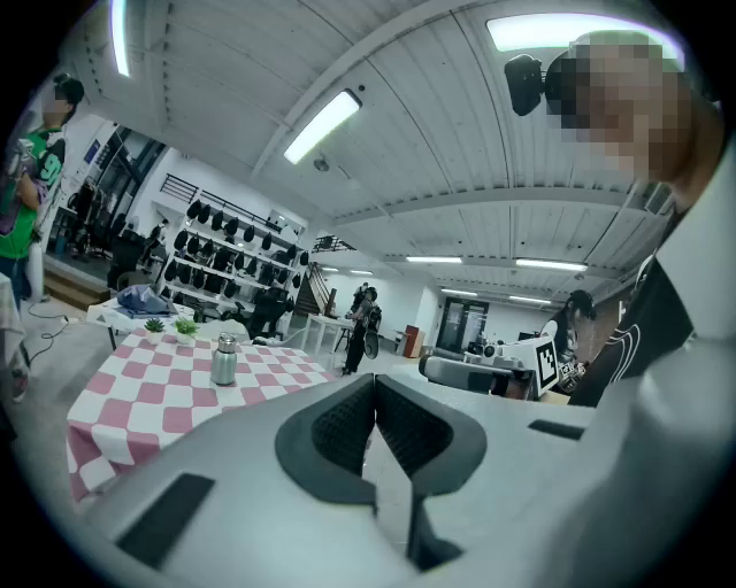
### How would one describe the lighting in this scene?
Bright, from overhead ceiling lights

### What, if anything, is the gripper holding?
Nothing

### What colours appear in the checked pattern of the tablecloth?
The tablecloth is checked in pink and white.

### Quick one: depth of the bottle at x=224, y=362? I need it in m.
0.38

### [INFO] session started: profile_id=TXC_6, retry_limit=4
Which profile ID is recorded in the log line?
The recorded profile ID is TXC_6.

